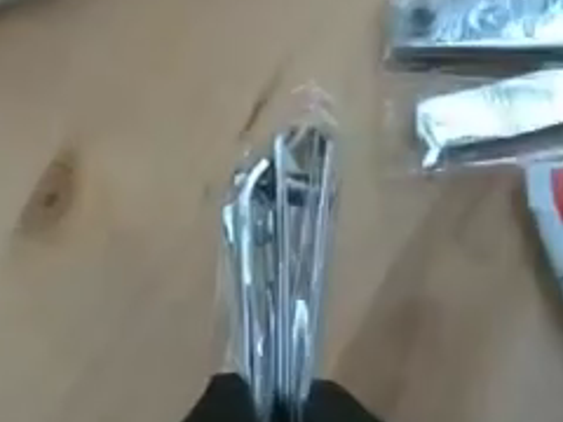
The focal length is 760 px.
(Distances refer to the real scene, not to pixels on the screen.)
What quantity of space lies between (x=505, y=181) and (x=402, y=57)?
0.03 metres

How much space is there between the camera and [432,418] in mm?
125

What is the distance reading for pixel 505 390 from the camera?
12.6cm

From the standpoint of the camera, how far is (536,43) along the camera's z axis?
13.8 centimetres

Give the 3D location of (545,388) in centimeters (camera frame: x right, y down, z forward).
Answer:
(4.2, 2.9, 12.6)

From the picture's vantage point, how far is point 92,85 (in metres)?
0.14

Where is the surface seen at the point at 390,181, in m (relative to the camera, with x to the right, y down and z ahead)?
(0.019, -0.005, 0.137)

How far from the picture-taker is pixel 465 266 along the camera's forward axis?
13.3 cm

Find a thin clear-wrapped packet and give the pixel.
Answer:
(280, 261)

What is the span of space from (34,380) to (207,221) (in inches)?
1.65

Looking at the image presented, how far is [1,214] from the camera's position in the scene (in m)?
0.14

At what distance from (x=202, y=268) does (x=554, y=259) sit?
0.193 ft

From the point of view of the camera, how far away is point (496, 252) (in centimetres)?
13.3

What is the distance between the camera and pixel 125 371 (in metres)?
0.13

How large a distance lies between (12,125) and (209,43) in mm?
41
